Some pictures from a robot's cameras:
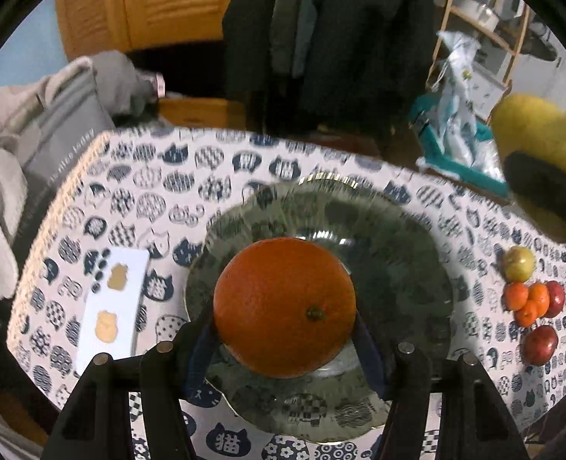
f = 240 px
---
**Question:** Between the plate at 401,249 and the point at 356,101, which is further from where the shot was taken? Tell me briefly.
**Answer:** The point at 356,101.

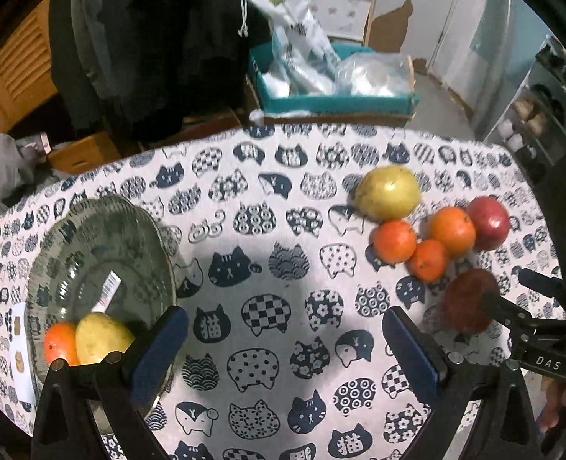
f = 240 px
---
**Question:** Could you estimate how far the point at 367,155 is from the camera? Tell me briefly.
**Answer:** Roughly 11 in from the viewpoint.

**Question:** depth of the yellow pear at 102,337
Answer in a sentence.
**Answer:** It's 5 in away.

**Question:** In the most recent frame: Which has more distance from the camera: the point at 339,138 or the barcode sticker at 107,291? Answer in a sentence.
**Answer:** The farther one is the point at 339,138.

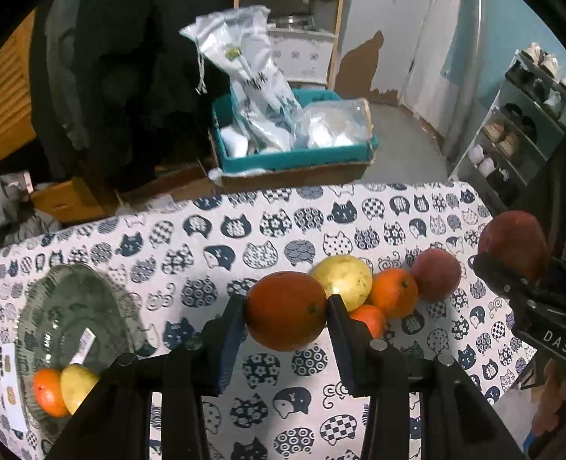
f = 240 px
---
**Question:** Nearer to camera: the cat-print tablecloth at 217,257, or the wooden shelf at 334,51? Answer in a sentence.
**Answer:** It's the cat-print tablecloth.

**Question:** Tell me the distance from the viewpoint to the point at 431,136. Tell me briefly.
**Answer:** Roughly 52 in from the viewpoint.

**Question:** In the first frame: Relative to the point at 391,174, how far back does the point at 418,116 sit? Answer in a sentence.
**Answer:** That's about 6 in.

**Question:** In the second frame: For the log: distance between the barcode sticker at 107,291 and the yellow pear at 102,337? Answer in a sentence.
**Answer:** They're about 4 in apart.

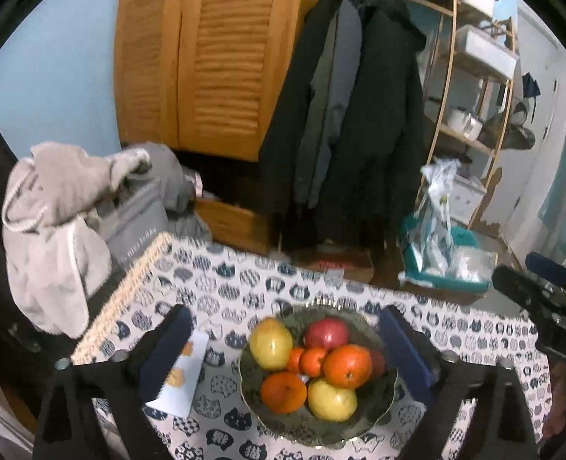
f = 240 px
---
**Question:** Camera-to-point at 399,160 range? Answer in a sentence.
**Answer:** The camera is 23 in from the point at 399,160.

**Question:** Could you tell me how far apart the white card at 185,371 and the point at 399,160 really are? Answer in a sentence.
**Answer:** That's roughly 27 in.

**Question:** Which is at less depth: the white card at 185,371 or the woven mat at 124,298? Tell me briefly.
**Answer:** The white card, it seems.

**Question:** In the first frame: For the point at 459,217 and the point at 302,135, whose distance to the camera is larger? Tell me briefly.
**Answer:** The point at 302,135.

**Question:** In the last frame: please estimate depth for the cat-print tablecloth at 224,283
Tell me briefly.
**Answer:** 17 in from the camera.

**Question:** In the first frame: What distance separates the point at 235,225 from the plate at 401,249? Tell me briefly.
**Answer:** About 7 in.

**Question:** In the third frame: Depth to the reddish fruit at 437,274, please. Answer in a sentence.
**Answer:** The depth is 9 in.

